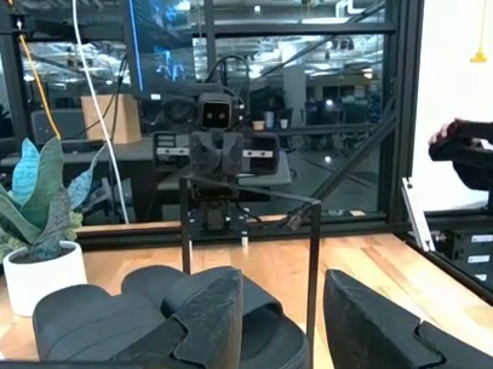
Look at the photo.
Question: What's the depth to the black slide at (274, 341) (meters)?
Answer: 0.325

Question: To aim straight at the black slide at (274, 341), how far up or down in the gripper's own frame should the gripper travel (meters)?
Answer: down by 0.152

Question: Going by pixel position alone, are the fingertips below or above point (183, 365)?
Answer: above

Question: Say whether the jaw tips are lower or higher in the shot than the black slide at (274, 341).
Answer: higher

